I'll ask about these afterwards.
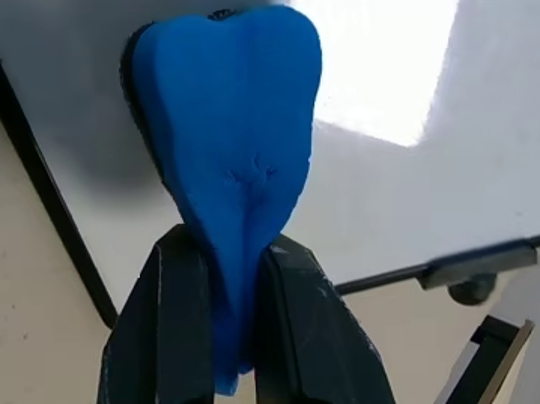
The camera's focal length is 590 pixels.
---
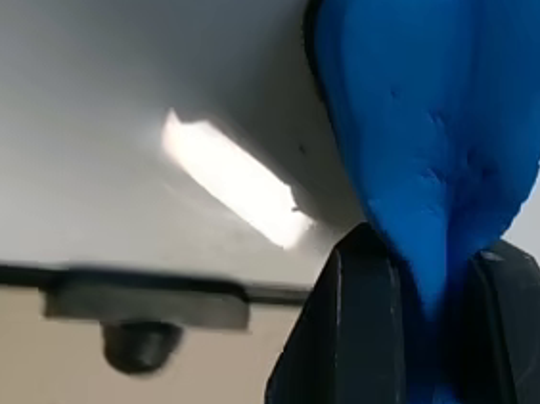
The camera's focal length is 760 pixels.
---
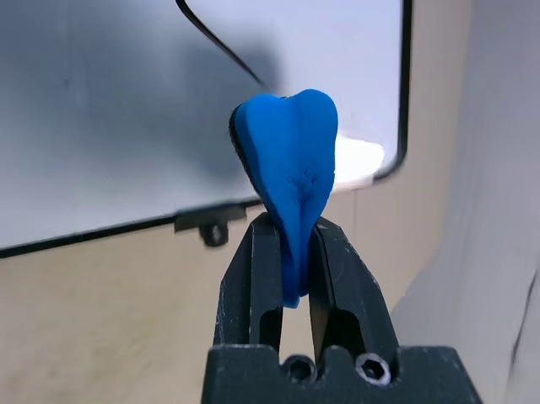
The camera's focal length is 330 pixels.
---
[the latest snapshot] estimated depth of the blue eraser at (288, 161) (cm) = 10
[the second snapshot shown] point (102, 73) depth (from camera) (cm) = 10
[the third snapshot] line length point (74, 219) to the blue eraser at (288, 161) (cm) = 11
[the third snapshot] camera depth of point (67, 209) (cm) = 15
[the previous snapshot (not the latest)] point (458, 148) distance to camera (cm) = 10
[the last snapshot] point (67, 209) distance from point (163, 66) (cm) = 8
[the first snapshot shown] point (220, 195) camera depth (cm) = 10
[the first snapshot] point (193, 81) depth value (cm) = 10
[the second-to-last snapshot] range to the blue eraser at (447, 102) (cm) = 10
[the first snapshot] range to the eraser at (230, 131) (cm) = 10
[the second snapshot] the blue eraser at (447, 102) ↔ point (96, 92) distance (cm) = 5
